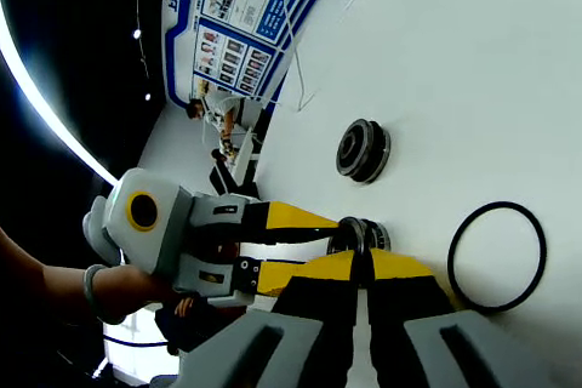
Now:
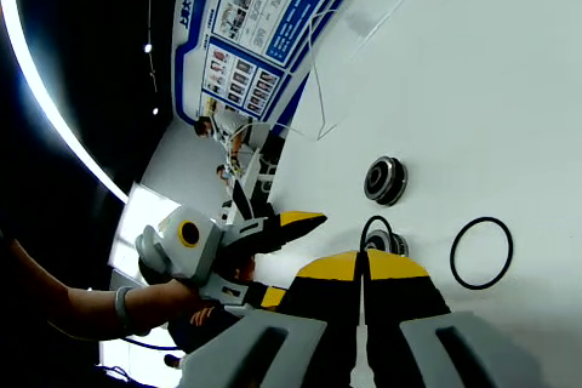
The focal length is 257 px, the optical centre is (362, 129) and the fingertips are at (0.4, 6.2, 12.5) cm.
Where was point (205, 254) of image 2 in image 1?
[168, 234]
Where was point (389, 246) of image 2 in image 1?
[364, 238]
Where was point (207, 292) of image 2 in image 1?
[181, 284]
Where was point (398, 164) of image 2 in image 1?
[378, 129]
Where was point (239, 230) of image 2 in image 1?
[213, 210]
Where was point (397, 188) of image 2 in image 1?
[375, 160]
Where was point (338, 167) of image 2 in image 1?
[315, 139]
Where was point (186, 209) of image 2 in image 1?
[140, 177]
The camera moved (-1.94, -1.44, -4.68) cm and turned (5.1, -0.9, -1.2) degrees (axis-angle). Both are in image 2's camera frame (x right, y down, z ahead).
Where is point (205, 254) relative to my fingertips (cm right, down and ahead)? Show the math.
Same point in image 1: (168, 234)
Lens distortion: too large to triangulate
Estimated depth ≈ 19.9 cm
Right of the camera ≈ -15.6 cm
Down from the camera ≈ 12.4 cm
From the fingertips = (right, down, depth) − fingertips = (-15.6, 12.4, 19.9) − (0.4, 6.2, 12.5) = (-16.0, 6.2, 7.4) cm
Would closing now pinch that exact spot? no
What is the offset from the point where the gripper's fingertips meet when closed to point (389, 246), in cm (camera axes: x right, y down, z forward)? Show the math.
Same point in image 1: (364, 238)
Lens distortion: too large to triangulate
Estimated depth ≈ 17.1 cm
Right of the camera ≈ 2.0 cm
Down from the camera ≈ 8.4 cm
From the fingertips = (right, down, depth) − fingertips = (2.0, 8.4, 17.1) − (0.4, 6.2, 12.5) = (1.6, 2.2, 4.6) cm
Would closing now pinch that exact spot? no
